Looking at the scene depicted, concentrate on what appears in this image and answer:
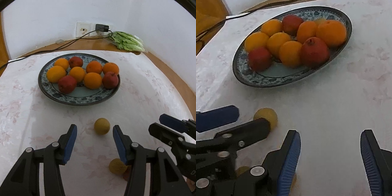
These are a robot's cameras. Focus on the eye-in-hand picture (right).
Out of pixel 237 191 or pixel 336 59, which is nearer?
pixel 237 191

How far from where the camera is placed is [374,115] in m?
0.160

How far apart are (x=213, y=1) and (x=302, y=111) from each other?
16.75 inches

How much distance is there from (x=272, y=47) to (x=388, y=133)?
0.557 feet

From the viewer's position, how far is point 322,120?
0.178 m

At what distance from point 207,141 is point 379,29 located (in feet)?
0.784

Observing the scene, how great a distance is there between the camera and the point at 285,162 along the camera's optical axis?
89 mm

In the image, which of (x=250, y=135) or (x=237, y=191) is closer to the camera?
(x=237, y=191)

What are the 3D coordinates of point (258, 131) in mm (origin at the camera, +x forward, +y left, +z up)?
(159, 31, -28)

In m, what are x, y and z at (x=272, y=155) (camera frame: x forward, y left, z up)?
(0.096, 0.012, -0.030)

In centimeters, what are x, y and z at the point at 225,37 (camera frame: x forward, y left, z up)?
(38.6, 15.5, 12.7)

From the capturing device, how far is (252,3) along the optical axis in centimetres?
46.9

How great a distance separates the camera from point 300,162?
0.161 meters

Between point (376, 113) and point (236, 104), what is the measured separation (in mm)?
166

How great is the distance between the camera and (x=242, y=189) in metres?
0.071

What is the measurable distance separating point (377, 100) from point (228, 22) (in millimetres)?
425

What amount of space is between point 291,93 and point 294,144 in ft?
0.360

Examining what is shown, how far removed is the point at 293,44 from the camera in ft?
0.696

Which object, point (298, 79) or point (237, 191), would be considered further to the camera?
point (298, 79)

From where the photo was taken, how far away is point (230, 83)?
10.65 inches

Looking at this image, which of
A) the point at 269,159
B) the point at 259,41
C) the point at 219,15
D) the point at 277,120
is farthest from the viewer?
the point at 219,15

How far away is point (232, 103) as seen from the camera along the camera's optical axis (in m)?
0.240

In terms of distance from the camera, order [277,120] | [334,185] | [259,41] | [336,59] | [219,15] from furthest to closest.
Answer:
[219,15], [259,41], [336,59], [277,120], [334,185]
